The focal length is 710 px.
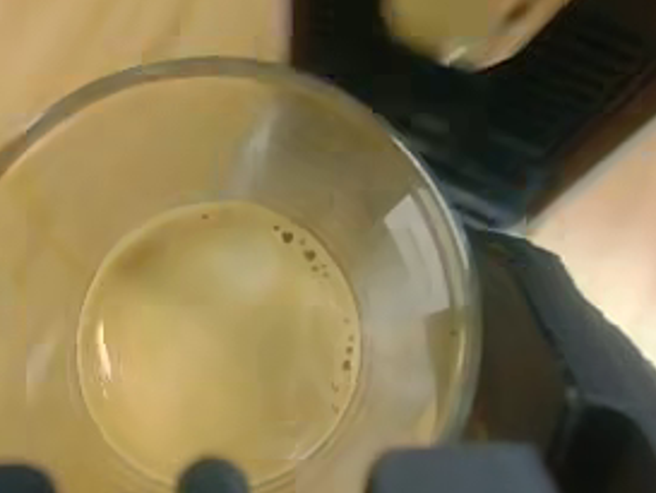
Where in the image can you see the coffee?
(212,333)

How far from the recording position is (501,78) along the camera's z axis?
0.562ft

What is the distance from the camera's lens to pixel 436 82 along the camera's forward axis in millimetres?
182

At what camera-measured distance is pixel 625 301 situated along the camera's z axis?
248 mm

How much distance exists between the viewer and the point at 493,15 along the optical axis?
10.3cm

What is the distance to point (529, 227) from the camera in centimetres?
25.0

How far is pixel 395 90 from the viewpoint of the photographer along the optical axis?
0.631 ft

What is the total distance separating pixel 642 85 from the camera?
0.509 ft

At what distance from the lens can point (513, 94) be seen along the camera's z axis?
0.175 meters

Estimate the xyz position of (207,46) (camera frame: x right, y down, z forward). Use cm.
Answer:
(-4.3, -7.1, 26.0)
